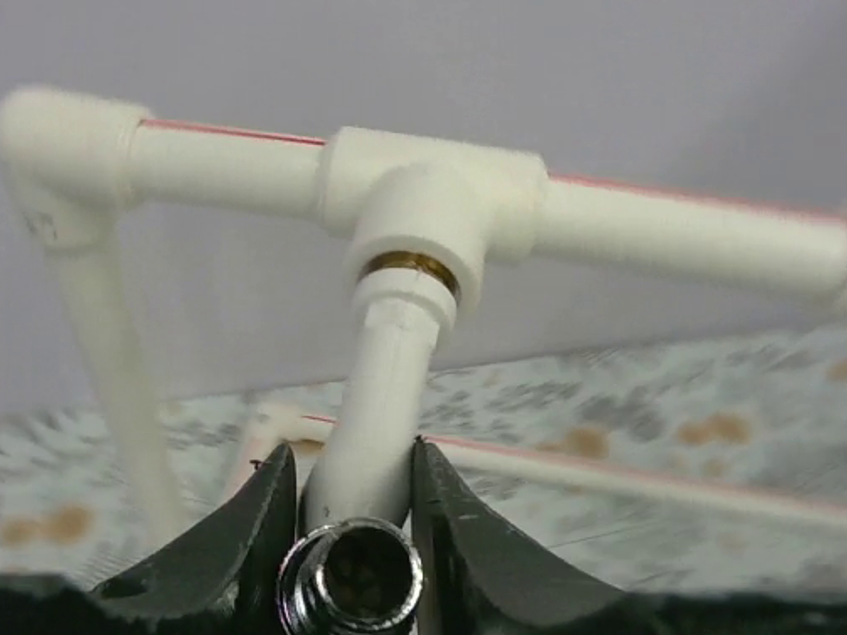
finger-to-bare threaded socket at pixel (x=349, y=586) gap ... 0.05 m
